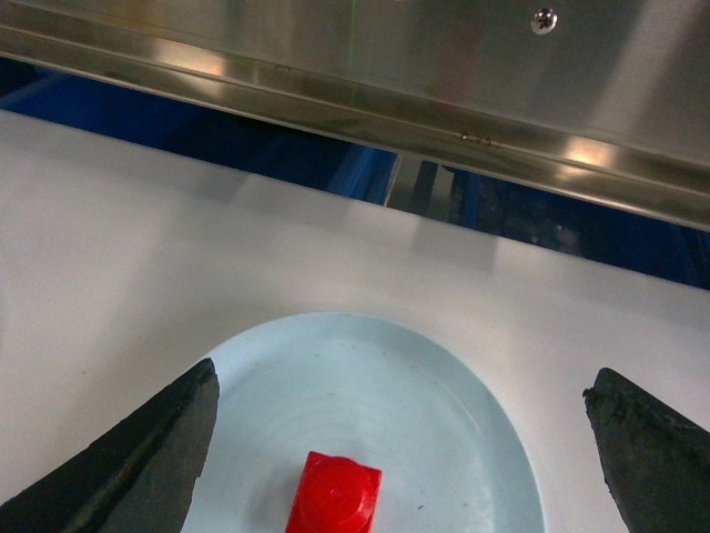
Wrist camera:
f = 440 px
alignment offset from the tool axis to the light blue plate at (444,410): Right: 3.1cm; down: 10.4cm
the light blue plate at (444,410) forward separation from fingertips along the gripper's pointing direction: 8.6cm
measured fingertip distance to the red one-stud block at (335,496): 7.5cm
